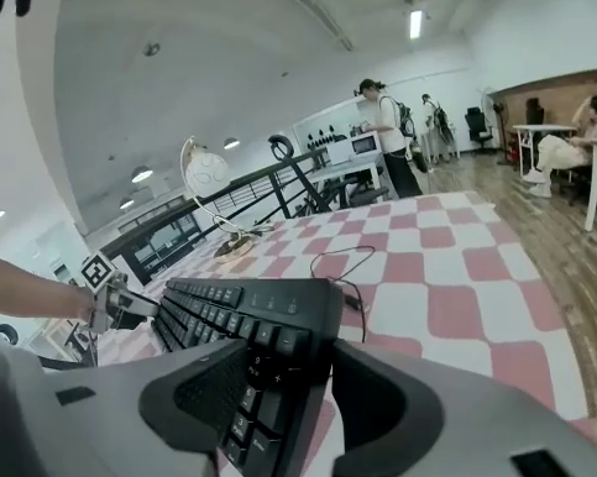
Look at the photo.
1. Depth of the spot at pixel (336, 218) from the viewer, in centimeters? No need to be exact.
Depth: 60 centimeters.
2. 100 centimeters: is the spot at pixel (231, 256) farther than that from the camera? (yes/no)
No
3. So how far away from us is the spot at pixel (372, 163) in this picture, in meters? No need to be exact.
Approximately 1.67 meters.
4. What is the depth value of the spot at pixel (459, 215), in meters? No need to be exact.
Roughly 0.35 meters.
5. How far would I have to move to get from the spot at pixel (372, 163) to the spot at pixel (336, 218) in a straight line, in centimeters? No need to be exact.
roughly 139 centimeters
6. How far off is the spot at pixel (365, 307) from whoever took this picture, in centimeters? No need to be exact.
About 25 centimeters from the camera.
